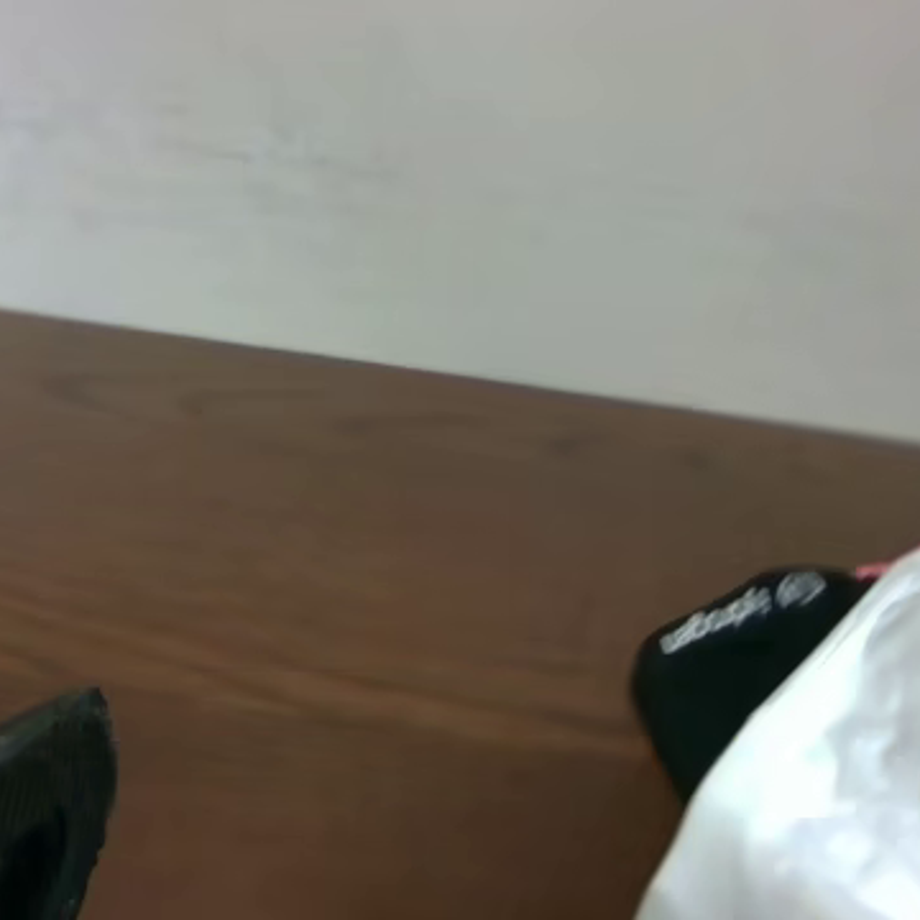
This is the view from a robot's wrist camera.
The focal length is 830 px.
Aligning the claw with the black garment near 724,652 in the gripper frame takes 7.9 cm to the right and 13.7 cm down.
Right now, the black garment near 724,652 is 25.2 cm from the gripper tips.
